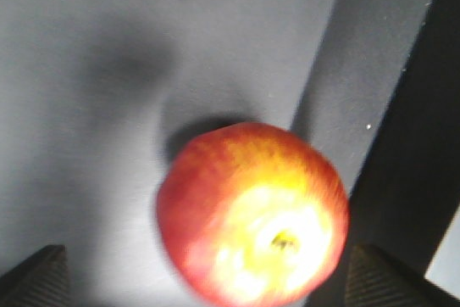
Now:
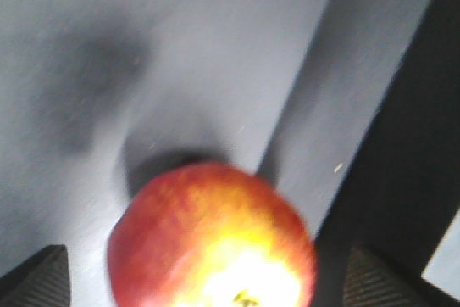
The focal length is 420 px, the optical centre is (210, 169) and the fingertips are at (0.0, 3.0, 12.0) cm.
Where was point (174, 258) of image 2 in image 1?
[214, 203]
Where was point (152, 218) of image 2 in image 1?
[192, 170]
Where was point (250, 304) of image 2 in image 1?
[287, 244]
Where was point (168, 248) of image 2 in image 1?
[209, 195]
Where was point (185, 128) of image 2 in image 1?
[218, 94]
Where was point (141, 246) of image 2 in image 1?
[184, 195]
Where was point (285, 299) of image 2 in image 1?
[319, 239]
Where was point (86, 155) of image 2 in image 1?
[125, 128]
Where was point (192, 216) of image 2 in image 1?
[230, 165]
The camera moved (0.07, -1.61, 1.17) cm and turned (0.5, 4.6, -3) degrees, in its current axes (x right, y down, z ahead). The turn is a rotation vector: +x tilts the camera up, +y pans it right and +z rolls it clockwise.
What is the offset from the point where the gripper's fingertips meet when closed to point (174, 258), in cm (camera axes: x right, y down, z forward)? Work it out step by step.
Match in image 1: (214, 203)
Lens distortion: small
With the camera's turn undone = (214, 203) rotated by (-0.5, -4.6, 3) degrees = (178, 206)
Disparity in y = 206 - 258 = -52 px
Pixels from centre = 206 - 169 = 37 px
Depth = (focal length * move down - pixels from centre * move ahead) / disparity = (420 * (-1.61) - 37 * 1.17) / (-52) = (-676.2 - 43.29) / (-52) = -719.49 / (-52) = 13.8 cm
Right of the camera = (x - centre x) * depth / focal length = (174 - 210) * 13.8 / 420 = -1.2 cm
Down from the camera = (y - centre y) * depth / focal length = (258 - 169) * 13.8 / 420 = 2.9 cm
Offset = (right, down, depth) - fingertips = (-1.2, 2.9, 13.8) - (0.0, 3.0, 12.0) = (-1.2, -0.1, 1.8) cm
Would the fingertips close on that exact spot? no
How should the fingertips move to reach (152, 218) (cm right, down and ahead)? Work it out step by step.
Match in image 1: (192, 170)
Lens distortion: small
With the camera's turn undone = (192, 170) rotated by (-0.5, -4.6, 3) degrees = (158, 172)
Disparity in y = 172 - 218 = -46 px
Pixels from centre = 172 - 169 = 3 px
Depth = (focal length * move down - pixels from centre * move ahead) / disparity = (420 * (-1.61) - 3 * 1.17) / (-46) = (-676.2 - 3.51) / (-46) = -679.71 / (-46) = 14.8 cm
Right of the camera = (x - centre x) * depth / focal length = (152 - 210) * 14.8 / 420 = -2.0 cm
Down from the camera = (y - centre y) * depth / focal length = (218 - 169) * 14.8 / 420 = 1.7 cm
Offset = (right, down, depth) - fingertips = (-2.0, 1.7, 14.8) - (0.0, 3.0, 12.0) = (-2.0, -1.3, 2.8) cm
Would the fingertips close on that exact spot? no
